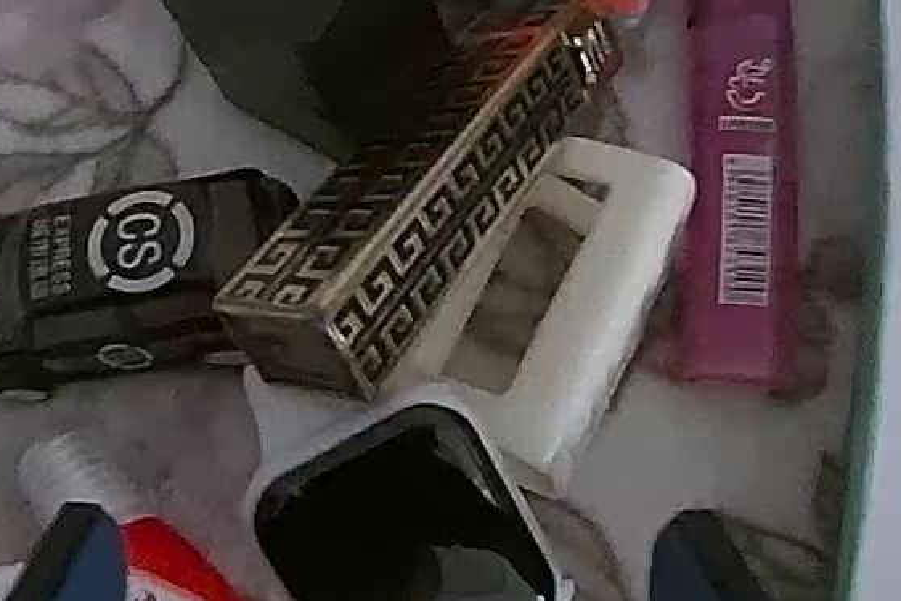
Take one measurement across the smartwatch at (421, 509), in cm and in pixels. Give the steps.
Actual span ≈ 3.3 cm
Edge pixels: (282, 584), (505, 465)
Apparent span = √((505 − 282)² + (584 − 465)²) = 253 px
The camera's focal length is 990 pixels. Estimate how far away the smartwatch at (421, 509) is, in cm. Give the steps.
Distance from the camera = focal length × actual span / apparent span = 990 × 3.3 / 253 = 12.9 cm
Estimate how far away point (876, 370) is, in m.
0.128
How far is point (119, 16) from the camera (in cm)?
21.1
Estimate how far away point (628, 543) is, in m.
0.159
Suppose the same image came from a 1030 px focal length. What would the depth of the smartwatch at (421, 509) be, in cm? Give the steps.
Distance from the camera = focal length × actual span / apparent span = 1030 × 3.3 / 253 = 13.4 cm
